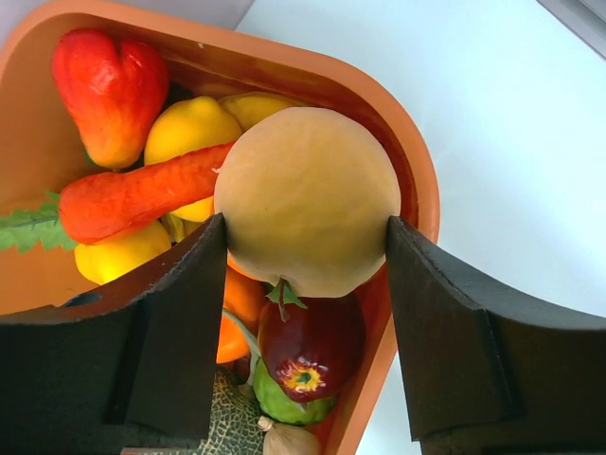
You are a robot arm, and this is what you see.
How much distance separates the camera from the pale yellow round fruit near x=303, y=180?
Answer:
129 mm.
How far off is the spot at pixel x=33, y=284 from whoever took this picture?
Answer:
290 mm.
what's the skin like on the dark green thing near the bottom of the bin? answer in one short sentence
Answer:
it's bumpy and rough, with lighter speckles over the dark green.
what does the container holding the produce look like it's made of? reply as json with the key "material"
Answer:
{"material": "plastic"}
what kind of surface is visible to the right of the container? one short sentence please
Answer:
it's a plain, smooth, pale whitish-blue surface.
